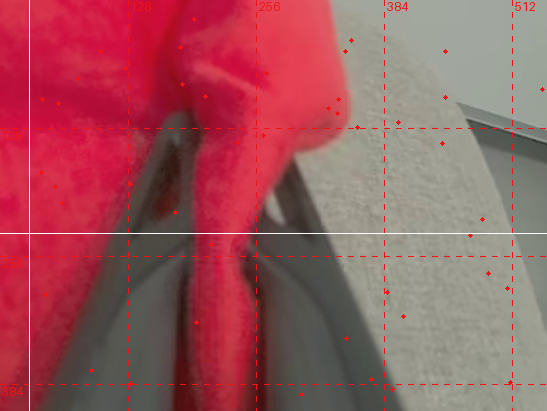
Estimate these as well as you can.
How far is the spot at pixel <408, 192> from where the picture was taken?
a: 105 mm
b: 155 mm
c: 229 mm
c
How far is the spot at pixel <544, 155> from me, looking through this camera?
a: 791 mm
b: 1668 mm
a
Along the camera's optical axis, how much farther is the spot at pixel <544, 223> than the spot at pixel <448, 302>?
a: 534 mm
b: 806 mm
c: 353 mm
a
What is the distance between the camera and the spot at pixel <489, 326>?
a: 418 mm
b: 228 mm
b
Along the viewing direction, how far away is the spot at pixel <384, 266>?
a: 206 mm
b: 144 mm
a
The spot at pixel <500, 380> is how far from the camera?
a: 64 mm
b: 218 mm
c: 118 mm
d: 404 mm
b
